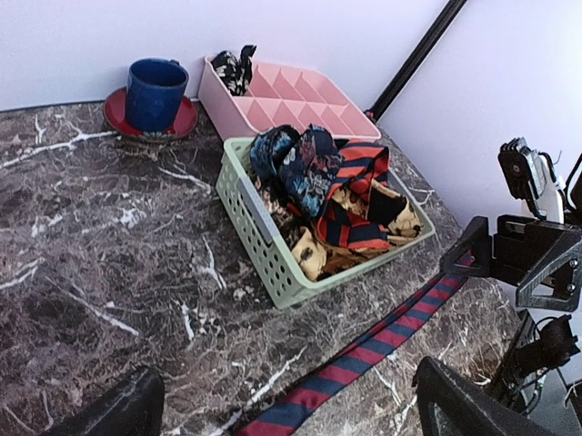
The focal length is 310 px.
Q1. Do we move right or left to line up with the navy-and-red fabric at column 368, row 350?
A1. right

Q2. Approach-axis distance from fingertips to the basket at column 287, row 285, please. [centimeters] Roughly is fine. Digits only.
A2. 20

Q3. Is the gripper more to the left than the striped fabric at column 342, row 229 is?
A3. Yep

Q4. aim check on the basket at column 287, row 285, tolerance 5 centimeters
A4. Nope

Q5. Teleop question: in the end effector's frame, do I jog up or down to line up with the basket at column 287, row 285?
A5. down

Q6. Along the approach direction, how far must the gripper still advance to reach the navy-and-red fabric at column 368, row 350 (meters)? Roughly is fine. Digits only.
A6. 0.20

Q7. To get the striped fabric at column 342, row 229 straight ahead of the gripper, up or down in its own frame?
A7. down

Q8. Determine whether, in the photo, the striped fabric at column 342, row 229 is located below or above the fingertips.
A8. Above

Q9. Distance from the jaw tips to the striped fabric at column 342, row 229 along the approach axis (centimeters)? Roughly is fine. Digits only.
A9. 27

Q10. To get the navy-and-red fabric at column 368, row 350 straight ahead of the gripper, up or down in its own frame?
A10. down

